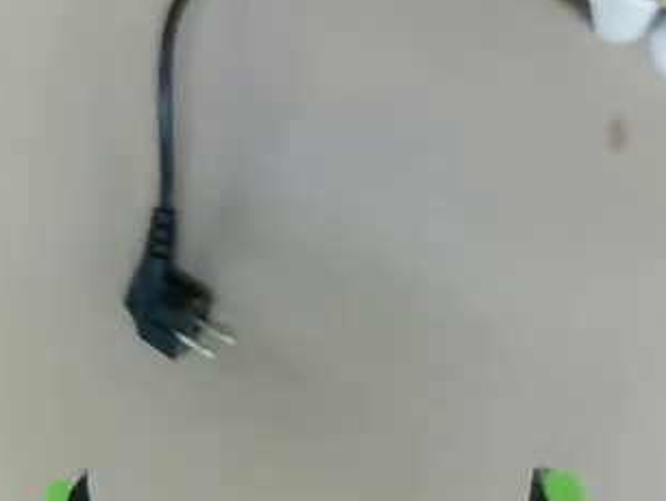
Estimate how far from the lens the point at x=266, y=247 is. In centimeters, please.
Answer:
38.1 centimeters
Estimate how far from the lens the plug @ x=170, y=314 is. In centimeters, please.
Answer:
35.5 centimeters
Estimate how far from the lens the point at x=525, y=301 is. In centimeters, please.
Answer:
38.0 centimeters
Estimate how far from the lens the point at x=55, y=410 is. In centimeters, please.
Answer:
38.7 centimeters
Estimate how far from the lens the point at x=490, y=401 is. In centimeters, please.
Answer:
38.3 centimeters
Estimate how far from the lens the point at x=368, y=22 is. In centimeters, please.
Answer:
37.3 centimeters
